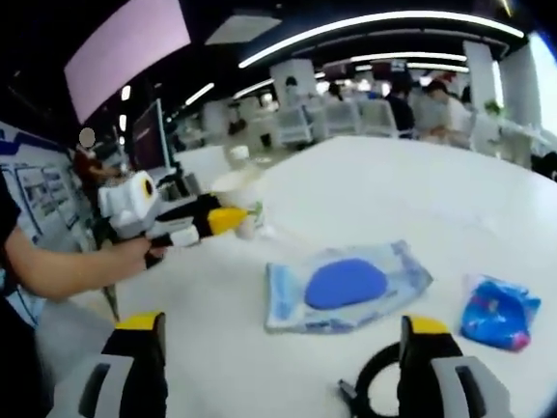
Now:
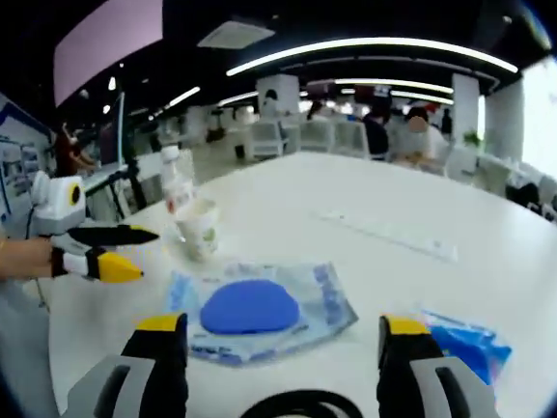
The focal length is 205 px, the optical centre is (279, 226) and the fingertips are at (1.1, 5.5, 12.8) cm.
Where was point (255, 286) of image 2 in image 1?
[347, 264]
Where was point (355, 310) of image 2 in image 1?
[430, 273]
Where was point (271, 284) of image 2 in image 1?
[361, 261]
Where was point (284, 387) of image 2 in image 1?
[390, 341]
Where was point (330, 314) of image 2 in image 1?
[412, 279]
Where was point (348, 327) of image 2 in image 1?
[428, 287]
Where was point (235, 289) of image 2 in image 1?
[330, 269]
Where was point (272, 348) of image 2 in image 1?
[374, 313]
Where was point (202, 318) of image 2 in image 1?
[306, 297]
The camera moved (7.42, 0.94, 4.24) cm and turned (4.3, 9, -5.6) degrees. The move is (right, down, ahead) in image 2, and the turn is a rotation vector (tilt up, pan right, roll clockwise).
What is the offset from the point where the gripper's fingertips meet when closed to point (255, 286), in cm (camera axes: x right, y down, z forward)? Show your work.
Same point in image 1: (347, 264)
Lens distortion: too large to triangulate
Depth ≈ 24.0 cm
Right of the camera ≈ -3.0 cm
Down from the camera ≈ 7.2 cm
From the fingertips = (right, down, depth) - fingertips = (-3.0, 7.2, 24.0) - (1.1, 5.5, 12.8) = (-4.1, 1.7, 11.2) cm
Is that point where the fingertips would close? no
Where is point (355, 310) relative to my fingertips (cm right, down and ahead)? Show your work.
Same point in image 1: (430, 273)
Lens distortion: too large to triangulate
Depth ≈ 20.8 cm
Right of the camera ≈ 8.6 cm
Down from the camera ≈ 9.5 cm
From the fingertips = (right, down, depth) - fingertips = (8.6, 9.5, 20.8) - (1.1, 5.5, 12.8) = (7.5, 4.0, 8.0) cm
Is that point where the fingertips would close? no
